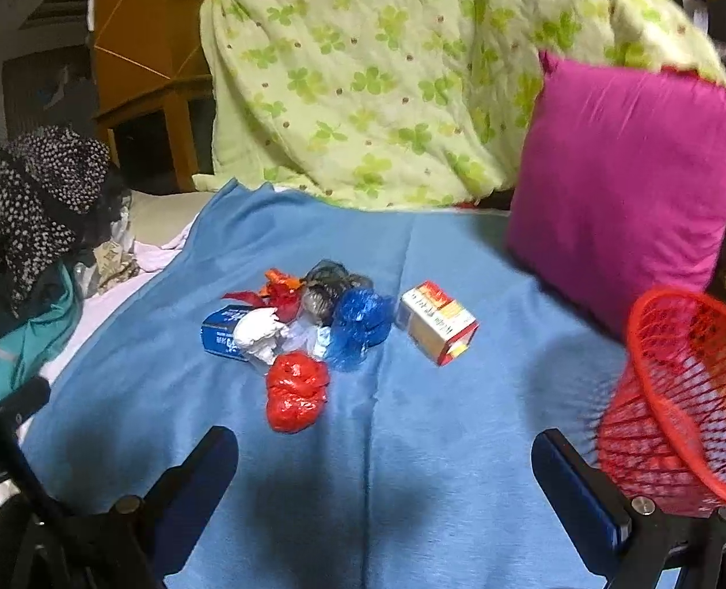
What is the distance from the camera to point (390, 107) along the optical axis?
929 mm

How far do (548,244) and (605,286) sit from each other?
10.8 cm

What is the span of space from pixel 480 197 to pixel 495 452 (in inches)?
29.55

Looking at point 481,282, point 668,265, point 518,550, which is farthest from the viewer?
point 481,282

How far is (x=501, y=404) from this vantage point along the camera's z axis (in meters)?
0.32

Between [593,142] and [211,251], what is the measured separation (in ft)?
2.30

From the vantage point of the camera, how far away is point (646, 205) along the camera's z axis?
26.9 centimetres

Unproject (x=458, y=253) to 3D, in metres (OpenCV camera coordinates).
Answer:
(0.167, -0.073, 0.603)

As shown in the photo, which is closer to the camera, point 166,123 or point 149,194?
point 166,123

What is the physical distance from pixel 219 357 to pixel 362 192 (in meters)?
0.63

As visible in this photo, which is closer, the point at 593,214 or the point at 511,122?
the point at 593,214

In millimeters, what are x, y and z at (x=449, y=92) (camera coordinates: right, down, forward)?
(237, -586, 875)

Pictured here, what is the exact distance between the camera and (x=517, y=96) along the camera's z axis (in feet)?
2.21

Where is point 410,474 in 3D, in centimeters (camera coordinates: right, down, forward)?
(3.9, 15.0, 26.6)

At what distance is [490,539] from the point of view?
211 mm

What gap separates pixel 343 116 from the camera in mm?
952

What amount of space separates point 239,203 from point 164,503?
756 millimetres

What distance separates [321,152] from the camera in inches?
35.77

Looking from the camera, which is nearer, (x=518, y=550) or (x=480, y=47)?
(x=518, y=550)

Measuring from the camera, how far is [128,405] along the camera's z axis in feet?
1.16

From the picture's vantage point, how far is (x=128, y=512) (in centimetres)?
5.6

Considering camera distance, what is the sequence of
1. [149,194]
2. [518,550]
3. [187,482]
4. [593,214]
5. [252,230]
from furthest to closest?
1. [149,194]
2. [252,230]
3. [593,214]
4. [518,550]
5. [187,482]

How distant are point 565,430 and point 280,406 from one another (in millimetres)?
274
